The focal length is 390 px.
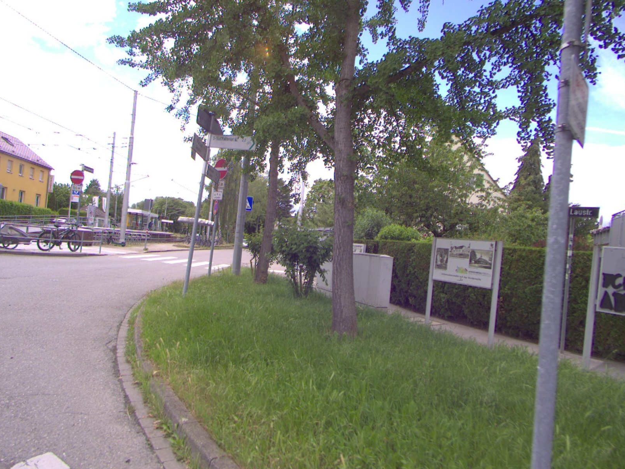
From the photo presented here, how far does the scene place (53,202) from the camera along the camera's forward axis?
58443mm

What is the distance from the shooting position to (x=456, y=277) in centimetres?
698

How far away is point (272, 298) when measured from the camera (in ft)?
23.8

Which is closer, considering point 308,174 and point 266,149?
point 266,149

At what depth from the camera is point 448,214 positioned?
21395 mm

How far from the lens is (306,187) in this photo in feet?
42.8

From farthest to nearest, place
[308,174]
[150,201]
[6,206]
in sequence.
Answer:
[6,206], [150,201], [308,174]

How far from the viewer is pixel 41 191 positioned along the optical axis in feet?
175

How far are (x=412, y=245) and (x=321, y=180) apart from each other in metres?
58.2

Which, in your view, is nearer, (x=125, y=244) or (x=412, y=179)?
(x=412, y=179)

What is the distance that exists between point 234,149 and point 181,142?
412cm

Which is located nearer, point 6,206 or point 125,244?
point 125,244

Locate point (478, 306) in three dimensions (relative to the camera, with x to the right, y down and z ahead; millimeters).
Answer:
(4002, 1686, 9455)

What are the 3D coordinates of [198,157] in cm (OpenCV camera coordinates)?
(-196, -126, 654)

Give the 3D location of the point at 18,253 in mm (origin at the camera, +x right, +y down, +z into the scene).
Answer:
(-10093, 616, 12763)

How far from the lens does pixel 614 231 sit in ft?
43.4

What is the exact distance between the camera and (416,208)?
820 inches

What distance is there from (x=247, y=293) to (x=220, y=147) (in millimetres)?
2931

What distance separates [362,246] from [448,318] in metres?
3.96

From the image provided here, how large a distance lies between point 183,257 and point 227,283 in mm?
14476

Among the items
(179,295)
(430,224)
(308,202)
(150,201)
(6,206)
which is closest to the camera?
(179,295)

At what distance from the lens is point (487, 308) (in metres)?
9.27

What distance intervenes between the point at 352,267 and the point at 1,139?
199 ft
